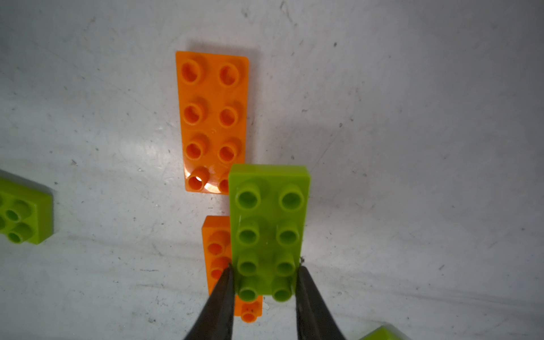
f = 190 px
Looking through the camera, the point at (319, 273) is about 136 mm away.
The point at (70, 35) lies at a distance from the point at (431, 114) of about 179 mm.
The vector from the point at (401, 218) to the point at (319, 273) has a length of 64 mm.
